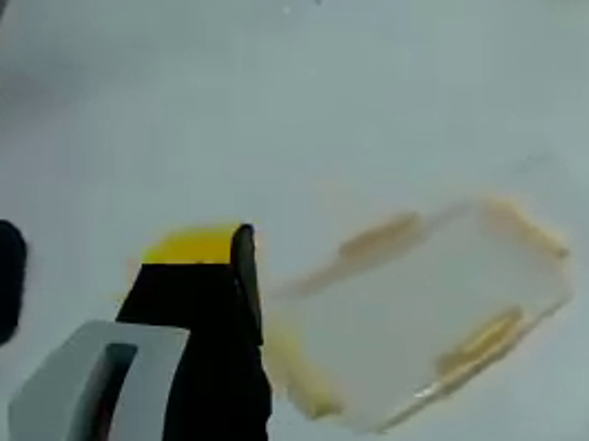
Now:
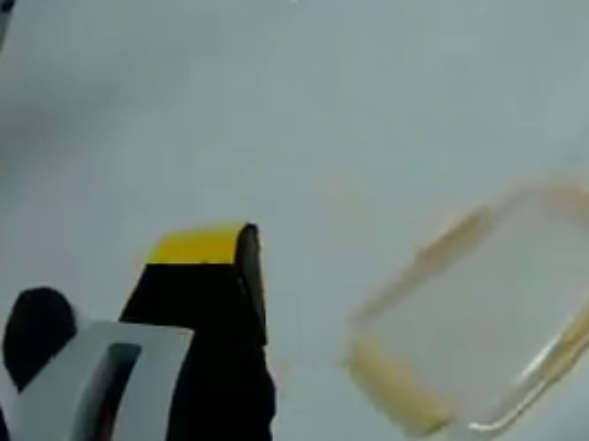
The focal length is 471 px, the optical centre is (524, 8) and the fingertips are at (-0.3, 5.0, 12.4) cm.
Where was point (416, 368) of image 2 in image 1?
[320, 354]
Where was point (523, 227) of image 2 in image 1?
[456, 239]
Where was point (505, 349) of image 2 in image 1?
[408, 352]
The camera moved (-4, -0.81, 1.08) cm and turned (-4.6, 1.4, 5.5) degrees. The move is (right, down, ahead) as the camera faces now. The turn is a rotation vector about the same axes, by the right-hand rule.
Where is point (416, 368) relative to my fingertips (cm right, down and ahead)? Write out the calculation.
In image 1: (320, 354)
Lens distortion: too large to triangulate
Estimated depth ≈ 19.6 cm
Right of the camera ≈ -5.9 cm
Down from the camera ≈ 19.6 cm
Offset = (right, down, depth) - fingertips = (-5.9, 19.6, 19.6) - (-0.3, 5.0, 12.4) = (-5.6, 14.6, 7.2) cm
Between the fingers? no
